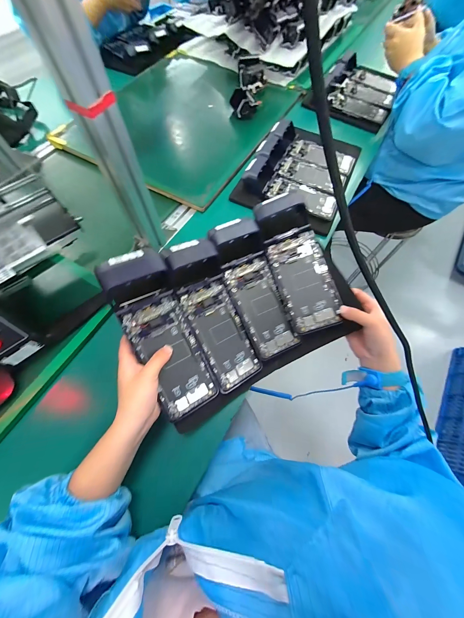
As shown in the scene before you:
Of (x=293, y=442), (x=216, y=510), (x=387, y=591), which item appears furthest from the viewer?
(x=293, y=442)

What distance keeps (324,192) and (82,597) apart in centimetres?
73.8

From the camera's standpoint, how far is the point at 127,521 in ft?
0.943

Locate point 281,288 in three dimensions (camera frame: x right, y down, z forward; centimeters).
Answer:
(8.1, -3.4, 37.4)

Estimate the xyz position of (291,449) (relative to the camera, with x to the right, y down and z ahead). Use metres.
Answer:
(0.272, 0.643, 1.040)

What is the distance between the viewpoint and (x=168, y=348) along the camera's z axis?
308mm

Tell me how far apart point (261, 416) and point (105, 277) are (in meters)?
1.089

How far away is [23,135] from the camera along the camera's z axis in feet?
2.049

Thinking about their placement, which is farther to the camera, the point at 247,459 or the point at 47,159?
the point at 47,159

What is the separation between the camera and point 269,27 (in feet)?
2.258

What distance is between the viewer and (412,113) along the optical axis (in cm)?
58.8

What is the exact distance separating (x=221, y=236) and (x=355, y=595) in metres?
0.363

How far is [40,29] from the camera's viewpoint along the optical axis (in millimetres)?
199

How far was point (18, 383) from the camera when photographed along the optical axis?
14.00 inches

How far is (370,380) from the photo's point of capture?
33.4 cm

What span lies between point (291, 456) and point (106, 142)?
4.037ft

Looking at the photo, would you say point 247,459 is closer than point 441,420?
Yes

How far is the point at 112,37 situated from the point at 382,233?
1293mm

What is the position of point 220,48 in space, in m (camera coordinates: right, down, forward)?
(-0.041, -0.931, 0.813)

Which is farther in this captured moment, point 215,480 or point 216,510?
point 215,480

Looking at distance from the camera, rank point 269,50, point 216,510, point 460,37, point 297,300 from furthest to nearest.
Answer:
point 269,50
point 460,37
point 297,300
point 216,510

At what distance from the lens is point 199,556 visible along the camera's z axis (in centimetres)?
17.8

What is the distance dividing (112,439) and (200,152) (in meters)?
1.680
